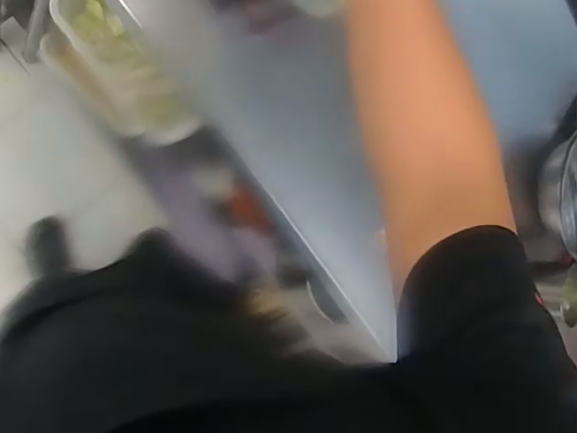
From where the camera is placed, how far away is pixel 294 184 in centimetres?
63.9

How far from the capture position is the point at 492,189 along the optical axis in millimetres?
356

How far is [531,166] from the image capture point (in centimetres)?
97.9

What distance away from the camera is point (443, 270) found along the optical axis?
0.303m

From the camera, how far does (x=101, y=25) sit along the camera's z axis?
79.2 cm
